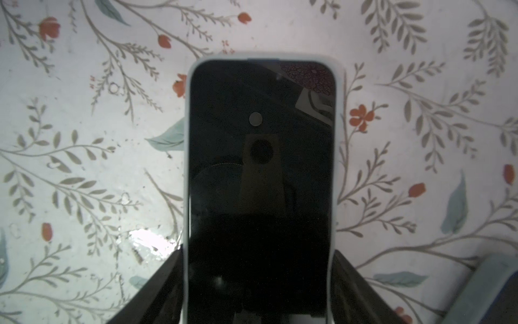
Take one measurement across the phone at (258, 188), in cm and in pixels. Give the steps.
Physical span ≈ 7.6 cm
Opposite edges: (185, 188), (333, 190)
Span in the image = √((333 - 185)² + (190 - 188)²) = 148 px
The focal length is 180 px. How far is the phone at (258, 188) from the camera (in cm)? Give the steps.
Depth = focal length · physical span / span in the image = 180 · 7.6 / 148 = 9.2 cm
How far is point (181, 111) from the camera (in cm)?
9.8
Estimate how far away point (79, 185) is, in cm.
9.9
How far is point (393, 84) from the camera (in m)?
0.098
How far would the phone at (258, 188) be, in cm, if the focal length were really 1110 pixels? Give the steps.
Depth = focal length · physical span / span in the image = 1110 · 7.6 / 148 = 57.0 cm
